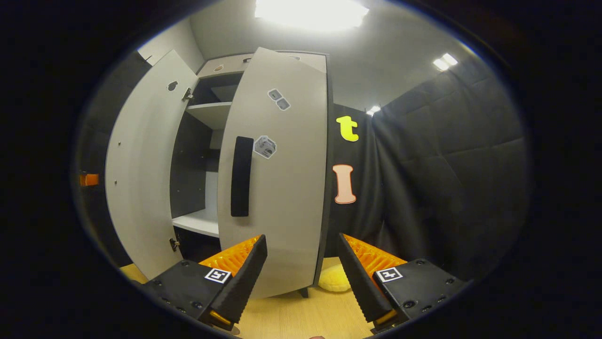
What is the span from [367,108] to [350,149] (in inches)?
25.60

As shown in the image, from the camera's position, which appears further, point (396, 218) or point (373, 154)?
point (373, 154)

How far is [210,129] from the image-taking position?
638mm

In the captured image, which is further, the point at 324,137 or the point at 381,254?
the point at 324,137

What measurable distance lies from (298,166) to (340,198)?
73.2 cm

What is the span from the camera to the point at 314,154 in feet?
1.237

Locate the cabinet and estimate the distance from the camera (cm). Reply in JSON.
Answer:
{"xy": [207, 141], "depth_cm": 62.8}

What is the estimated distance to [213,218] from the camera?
0.517 m

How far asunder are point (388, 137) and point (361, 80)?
0.908m

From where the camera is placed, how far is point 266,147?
1.158ft

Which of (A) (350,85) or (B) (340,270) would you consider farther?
(A) (350,85)

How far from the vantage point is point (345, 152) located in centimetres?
110.3

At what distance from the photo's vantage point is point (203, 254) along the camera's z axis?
1.468 ft

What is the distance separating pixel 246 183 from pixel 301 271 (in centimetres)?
32.0

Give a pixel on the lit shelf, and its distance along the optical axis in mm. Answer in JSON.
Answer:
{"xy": [199, 222], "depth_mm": 424}

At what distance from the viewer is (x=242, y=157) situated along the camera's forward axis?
316mm

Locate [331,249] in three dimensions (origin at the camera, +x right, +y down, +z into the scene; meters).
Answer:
(0.225, 0.638, 0.951)

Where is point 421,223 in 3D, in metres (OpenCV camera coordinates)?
(0.707, 0.338, 0.629)

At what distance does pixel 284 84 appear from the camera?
37.4cm
